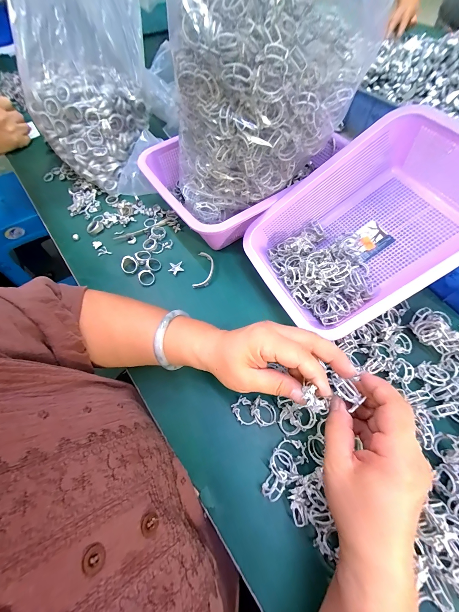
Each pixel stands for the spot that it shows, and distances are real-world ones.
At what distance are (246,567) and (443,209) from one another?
46.4cm

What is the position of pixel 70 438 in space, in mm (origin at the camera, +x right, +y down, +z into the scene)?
(-112, 93, 174)

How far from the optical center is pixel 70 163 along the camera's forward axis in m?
0.432

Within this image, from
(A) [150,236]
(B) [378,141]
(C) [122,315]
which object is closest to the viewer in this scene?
(C) [122,315]

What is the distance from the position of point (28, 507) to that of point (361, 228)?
16.94 inches

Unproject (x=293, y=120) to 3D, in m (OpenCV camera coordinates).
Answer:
(0.069, -0.199, 0.267)

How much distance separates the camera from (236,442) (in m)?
0.281

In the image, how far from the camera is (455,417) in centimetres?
27.7

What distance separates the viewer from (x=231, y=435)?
0.932 ft

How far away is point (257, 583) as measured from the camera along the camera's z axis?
229mm

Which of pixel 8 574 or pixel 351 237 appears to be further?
pixel 351 237

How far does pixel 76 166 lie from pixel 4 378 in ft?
1.328

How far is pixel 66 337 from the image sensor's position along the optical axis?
0.243 meters

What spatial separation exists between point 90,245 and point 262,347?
14.00 inches

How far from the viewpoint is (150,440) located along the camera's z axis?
0.746 ft

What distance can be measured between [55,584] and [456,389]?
37.7 cm

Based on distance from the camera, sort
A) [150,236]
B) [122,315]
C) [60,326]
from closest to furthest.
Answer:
[60,326]
[122,315]
[150,236]

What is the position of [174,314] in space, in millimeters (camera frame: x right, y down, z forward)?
(-63, 10, 280)

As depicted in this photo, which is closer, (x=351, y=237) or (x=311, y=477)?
(x=311, y=477)

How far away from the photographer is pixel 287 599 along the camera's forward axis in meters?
0.221

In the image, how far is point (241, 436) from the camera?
0.929ft

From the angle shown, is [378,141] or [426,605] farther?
[378,141]

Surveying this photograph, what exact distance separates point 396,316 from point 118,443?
1.162 feet
